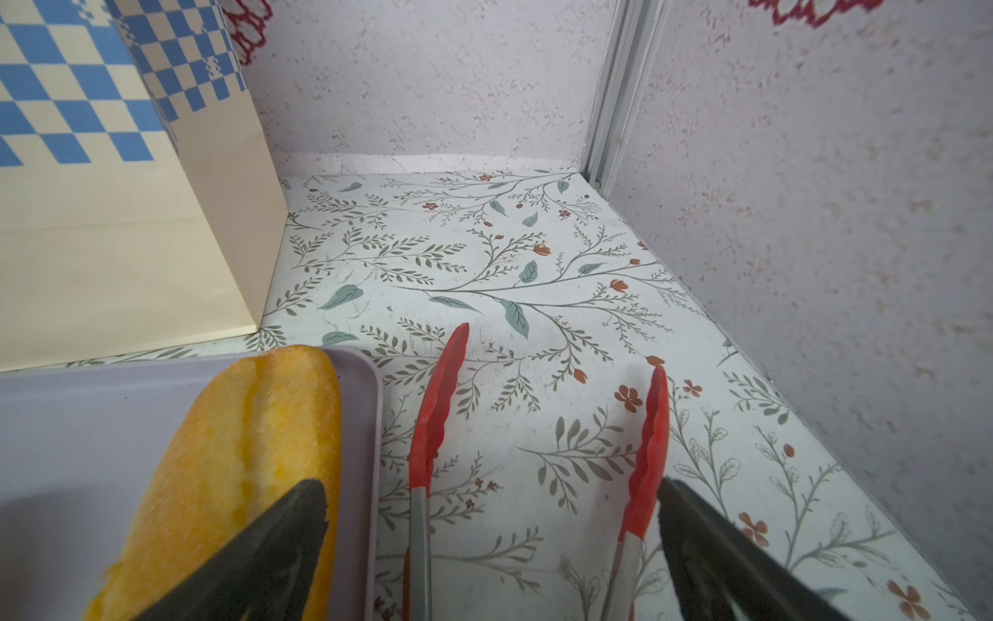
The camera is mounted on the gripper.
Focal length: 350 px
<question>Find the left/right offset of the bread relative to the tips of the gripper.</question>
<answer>8.8 cm left.</answer>
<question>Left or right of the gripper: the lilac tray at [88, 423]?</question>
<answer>The lilac tray? left.</answer>
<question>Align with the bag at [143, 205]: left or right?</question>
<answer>From what I can see, left.</answer>
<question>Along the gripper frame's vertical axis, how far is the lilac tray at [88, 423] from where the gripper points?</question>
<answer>Shift 4.4 cm down.</answer>
